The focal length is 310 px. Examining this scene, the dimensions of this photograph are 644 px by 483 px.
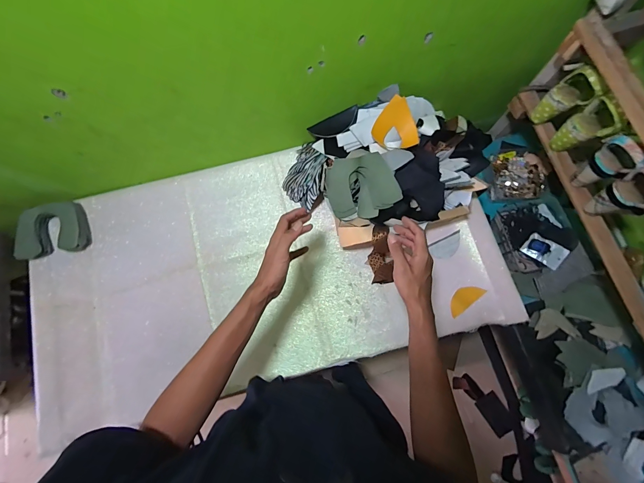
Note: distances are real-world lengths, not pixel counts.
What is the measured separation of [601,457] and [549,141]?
811 mm

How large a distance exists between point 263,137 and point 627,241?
1159mm

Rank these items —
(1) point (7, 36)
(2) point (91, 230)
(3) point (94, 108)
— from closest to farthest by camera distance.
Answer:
(1) point (7, 36) < (3) point (94, 108) < (2) point (91, 230)

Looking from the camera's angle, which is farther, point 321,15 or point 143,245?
point 143,245

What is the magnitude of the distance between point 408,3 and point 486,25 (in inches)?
10.04

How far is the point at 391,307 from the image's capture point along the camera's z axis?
0.77m

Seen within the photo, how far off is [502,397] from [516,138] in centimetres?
111.9

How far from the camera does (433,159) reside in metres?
0.69

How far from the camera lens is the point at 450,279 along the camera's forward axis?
2.608 ft

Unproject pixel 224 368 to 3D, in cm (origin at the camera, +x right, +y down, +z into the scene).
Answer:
(-14.1, 18.3, 44.3)

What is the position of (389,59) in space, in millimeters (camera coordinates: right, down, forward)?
(145, -392, 660)

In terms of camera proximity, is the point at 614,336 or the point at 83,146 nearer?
the point at 83,146

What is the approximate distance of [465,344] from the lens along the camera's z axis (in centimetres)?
145.2

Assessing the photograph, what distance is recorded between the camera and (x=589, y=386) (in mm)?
818

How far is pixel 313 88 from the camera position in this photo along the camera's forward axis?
0.68 m

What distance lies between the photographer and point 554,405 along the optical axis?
82.8cm

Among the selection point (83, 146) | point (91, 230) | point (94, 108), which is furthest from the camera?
point (91, 230)

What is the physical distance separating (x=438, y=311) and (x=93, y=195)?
96.6cm

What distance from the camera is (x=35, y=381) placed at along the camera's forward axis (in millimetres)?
708

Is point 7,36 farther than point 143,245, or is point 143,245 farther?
point 143,245

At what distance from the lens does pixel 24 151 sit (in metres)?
0.64

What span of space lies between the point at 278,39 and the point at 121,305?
2.317ft

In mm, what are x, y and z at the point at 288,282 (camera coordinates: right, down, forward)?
(-88, 107, 794)
